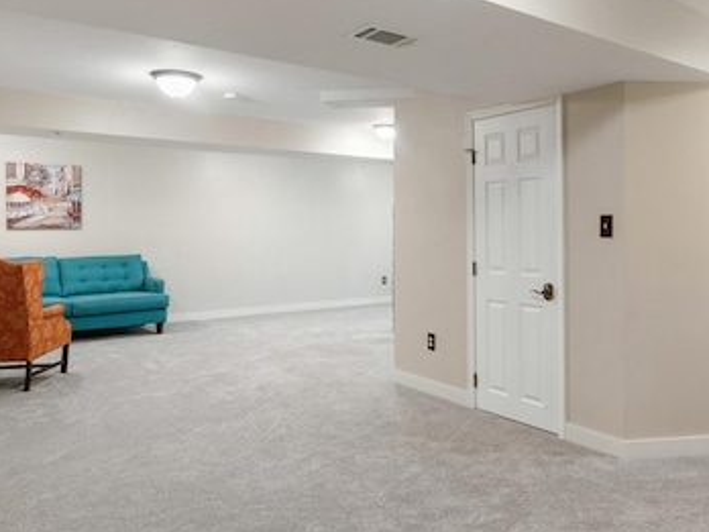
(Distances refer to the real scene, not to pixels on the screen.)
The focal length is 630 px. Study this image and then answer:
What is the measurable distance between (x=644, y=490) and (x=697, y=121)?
204cm

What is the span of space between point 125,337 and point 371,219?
428 centimetres

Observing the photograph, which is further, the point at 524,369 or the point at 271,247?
the point at 271,247

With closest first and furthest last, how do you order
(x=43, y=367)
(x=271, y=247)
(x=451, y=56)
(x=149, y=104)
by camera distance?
(x=451, y=56)
(x=43, y=367)
(x=149, y=104)
(x=271, y=247)

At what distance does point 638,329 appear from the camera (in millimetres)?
3416

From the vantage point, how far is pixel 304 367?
5.95 meters

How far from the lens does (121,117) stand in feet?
21.7

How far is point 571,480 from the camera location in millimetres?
3139

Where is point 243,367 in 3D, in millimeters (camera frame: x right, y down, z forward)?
(-963, 909, 6022)

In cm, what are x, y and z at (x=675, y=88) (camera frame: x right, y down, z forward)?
(184, -101, 331)

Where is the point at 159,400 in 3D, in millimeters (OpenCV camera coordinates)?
(-1392, 976, 5004)

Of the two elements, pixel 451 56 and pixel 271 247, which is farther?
pixel 271 247

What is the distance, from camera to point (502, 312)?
167 inches

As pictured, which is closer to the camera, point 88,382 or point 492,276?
point 492,276

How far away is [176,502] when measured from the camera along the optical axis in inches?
124

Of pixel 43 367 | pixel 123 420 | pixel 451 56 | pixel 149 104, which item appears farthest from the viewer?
pixel 149 104

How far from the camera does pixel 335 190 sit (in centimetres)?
1010

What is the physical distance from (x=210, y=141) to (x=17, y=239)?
270 centimetres

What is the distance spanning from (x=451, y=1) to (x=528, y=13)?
0.35 meters

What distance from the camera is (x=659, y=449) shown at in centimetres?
341

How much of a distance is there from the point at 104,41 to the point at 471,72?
8.46 feet

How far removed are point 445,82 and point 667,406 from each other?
2.24 m

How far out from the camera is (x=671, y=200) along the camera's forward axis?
3.36 m
